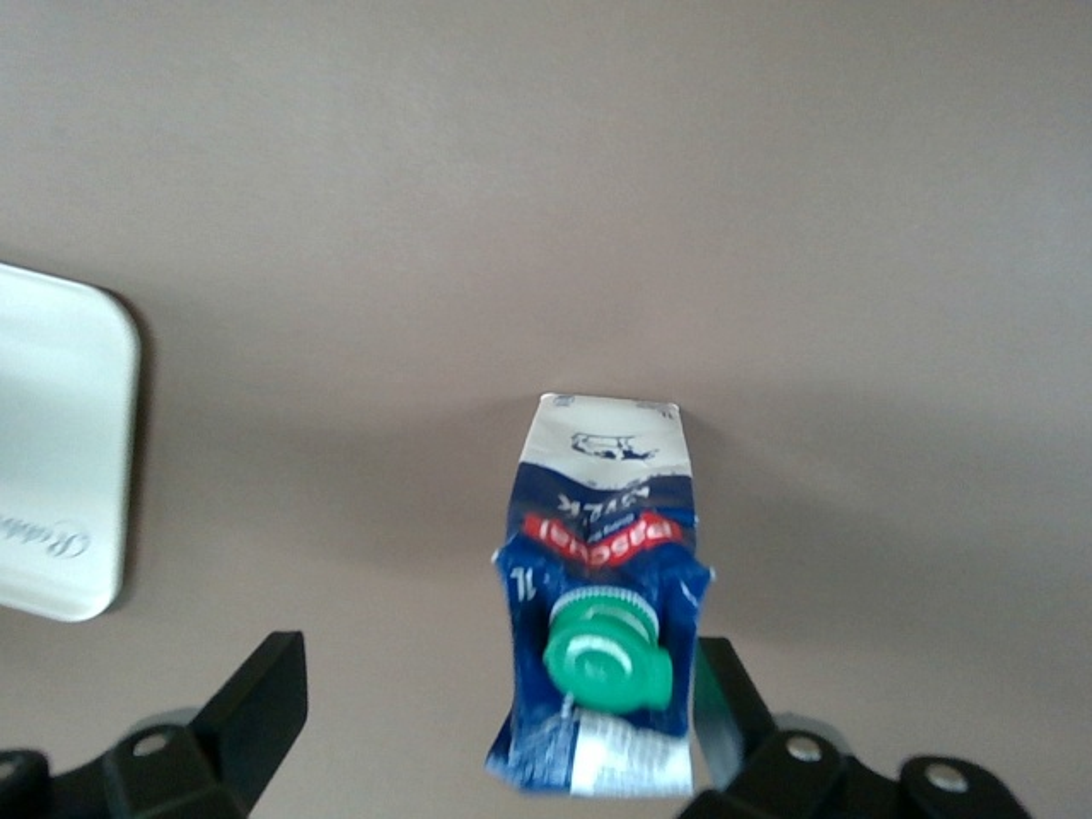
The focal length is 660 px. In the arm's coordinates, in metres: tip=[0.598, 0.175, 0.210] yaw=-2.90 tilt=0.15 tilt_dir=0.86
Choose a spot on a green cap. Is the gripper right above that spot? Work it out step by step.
Green cap: pixel (604, 657)
Where the gripper would land: (515, 625)
Gap right in the picture ≈ 0.024 m
Gap up in the picture ≈ -0.001 m
Picture right, in the arm's axes = (cos(yaw), sin(yaw)) = (cos(-2.90), sin(-2.90)) = (-0.971, -0.239)
Picture up, in the arm's axes = (-sin(yaw), cos(yaw)) = (0.239, -0.971)
Move = gap right · picture right + gap up · picture up = 0.024 · (-0.971, -0.239) + (-0.001) · (0.239, -0.971) = (-0.024, -0.005) m
Target = tip + move = (0.598, 0.175) + (-0.024, -0.005) = (0.574, 0.170) m
Distance to move = √((-0.024)² + (-0.005)²) = 0.025 m
Lined up (within 0.02 m)? 0.025 ≥ 0.02, so no
